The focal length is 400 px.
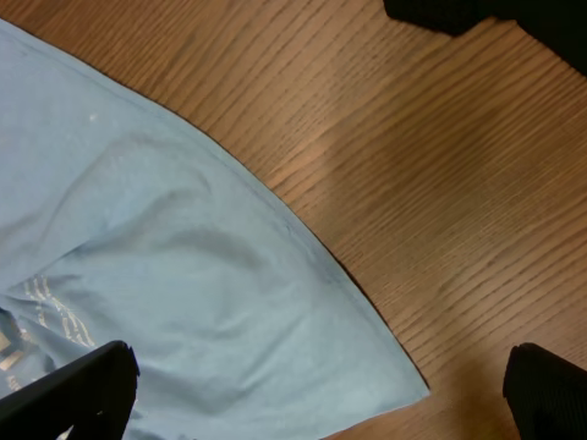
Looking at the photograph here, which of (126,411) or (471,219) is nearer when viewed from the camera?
(126,411)

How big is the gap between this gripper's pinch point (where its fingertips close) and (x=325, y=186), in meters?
0.24

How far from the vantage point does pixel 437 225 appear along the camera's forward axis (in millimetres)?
315

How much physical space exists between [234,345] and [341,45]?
0.28 m

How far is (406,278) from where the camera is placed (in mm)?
334

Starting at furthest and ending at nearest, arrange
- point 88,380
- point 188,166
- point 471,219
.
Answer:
point 188,166, point 471,219, point 88,380

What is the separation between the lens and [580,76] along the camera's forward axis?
266mm

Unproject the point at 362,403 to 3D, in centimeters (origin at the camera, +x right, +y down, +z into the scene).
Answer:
(6.7, 17.7, 37.6)

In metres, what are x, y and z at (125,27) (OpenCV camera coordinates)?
(-0.129, -0.149, 0.313)

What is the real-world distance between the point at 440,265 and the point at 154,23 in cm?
29.7

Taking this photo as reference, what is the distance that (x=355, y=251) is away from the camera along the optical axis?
0.34 metres

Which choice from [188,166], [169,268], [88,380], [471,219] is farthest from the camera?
[169,268]

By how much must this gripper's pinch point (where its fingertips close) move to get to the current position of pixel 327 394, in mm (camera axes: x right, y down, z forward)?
(26, 133, 284)

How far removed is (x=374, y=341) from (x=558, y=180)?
0.20 meters

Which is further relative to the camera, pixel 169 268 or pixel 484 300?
pixel 169 268

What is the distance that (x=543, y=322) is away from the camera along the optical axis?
0.32m

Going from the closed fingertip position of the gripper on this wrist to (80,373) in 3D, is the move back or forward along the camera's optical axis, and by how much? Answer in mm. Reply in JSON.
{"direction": "back", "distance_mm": 18}

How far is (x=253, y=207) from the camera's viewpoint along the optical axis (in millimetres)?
338

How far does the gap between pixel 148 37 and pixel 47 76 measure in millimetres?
96

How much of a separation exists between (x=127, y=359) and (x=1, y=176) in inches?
14.27

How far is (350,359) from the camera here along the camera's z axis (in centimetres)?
36.1

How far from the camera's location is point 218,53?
307 millimetres

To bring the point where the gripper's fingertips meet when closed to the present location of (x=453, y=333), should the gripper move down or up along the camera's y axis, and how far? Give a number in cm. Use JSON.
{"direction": "down", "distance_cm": 6.6}

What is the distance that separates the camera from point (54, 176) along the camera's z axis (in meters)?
0.36

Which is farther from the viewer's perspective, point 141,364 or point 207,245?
point 141,364

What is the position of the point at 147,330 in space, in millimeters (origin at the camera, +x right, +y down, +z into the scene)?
(-140, 107, 391)

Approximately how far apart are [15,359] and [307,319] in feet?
1.00
